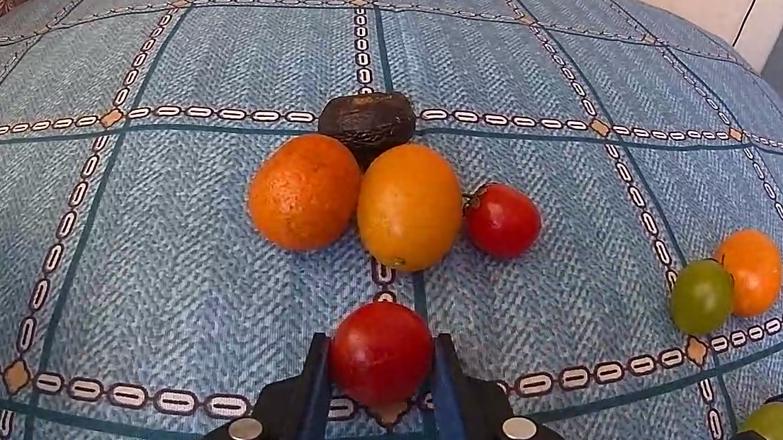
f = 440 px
Where should a robot be, left or right of the green tomato at (x=703, y=288), to pull it away from the side edge of the picture it's nearest? Left.
If an object sitting exactly at the photo's centre swapped places with the green tomato at (x=703, y=288), which way would that object move, right or left? Right.
